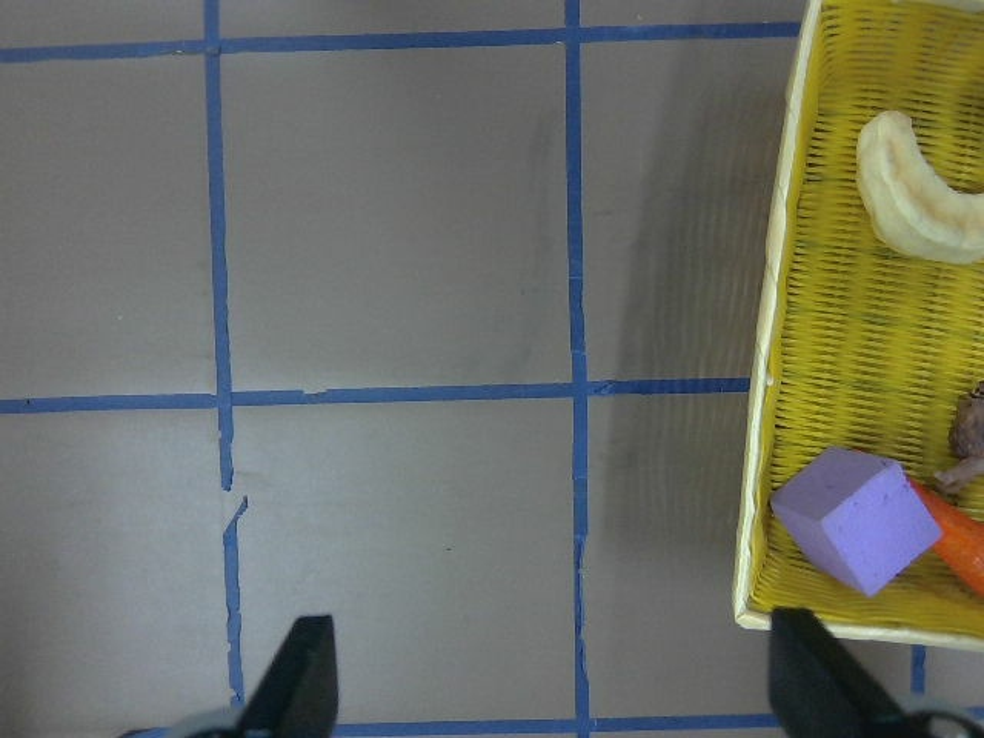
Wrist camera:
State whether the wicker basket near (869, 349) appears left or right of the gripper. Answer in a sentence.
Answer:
To bring the tool in line with the wicker basket, nudge it right.
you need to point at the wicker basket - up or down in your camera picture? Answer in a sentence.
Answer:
To point right at the wicker basket, the image-frame shift for the gripper is up.
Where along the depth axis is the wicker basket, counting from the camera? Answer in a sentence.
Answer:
The z-distance from the camera to the wicker basket is 48.3 cm.
